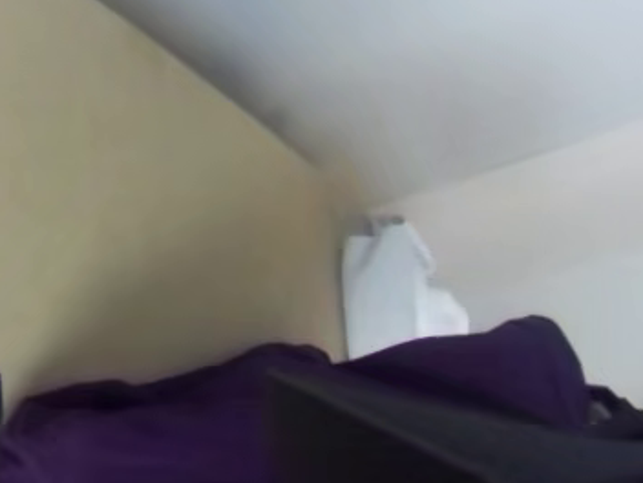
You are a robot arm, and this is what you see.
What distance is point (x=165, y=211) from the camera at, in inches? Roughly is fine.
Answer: 15 in
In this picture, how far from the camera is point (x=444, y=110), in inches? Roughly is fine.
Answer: 38 in
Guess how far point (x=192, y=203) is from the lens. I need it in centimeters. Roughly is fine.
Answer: 41 cm
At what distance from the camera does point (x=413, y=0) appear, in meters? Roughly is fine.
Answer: 0.70 m
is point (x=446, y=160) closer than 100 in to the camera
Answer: yes
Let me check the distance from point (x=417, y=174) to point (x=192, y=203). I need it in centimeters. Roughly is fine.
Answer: 82 cm
